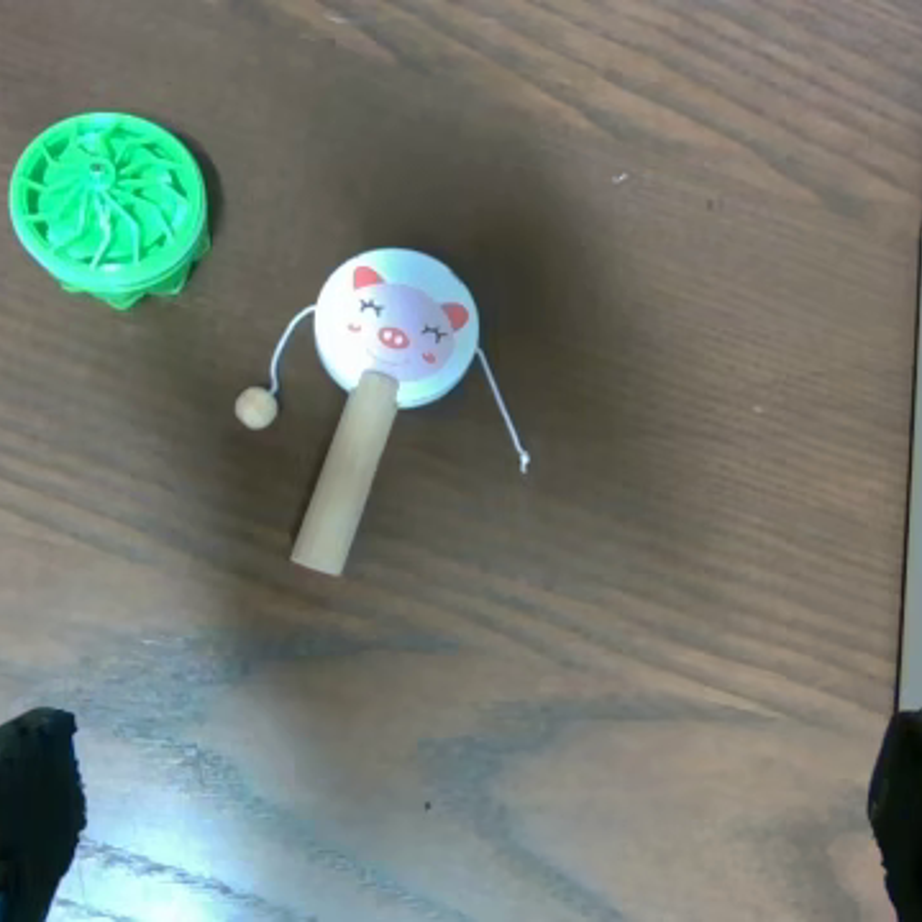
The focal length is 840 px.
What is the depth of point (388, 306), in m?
0.252
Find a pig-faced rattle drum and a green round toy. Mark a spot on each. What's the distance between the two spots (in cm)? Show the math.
Pig-faced rattle drum: pixel (398, 329), depth: about 25.0 cm
Green round toy: pixel (108, 193), depth: about 22.6 cm
Gap across the image: about 8.4 cm
Depth gap = 25.0 - 22.6 = 2.4 cm
Distance = sqrt(gap across the image^2 + depth gap^2) = sqrt(8.4^2 + 2.4^2) = 8.7 cm
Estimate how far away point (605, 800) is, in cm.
24.7
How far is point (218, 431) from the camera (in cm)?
24.6
